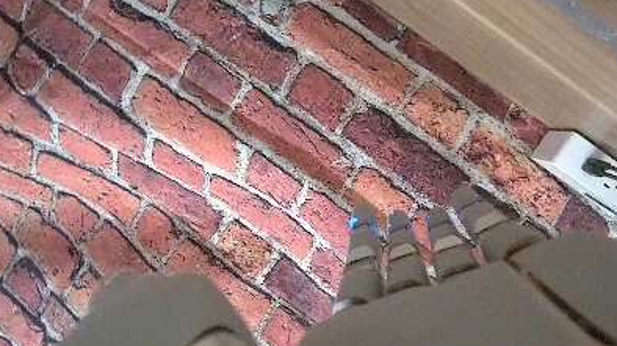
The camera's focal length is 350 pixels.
(1) camera to the spot at (348, 55) distance pls
Solution: 487mm.
(2) Distance from camera: which is greater, the spot at (5, 198) or the spot at (445, 39)?
Solution: The spot at (5, 198).
(3) For this image, determine the depth of the spot at (14, 140).
Solution: 626mm.
(4) Could you estimate how far the spot at (274, 215) is from the camera?
Solution: 527mm.
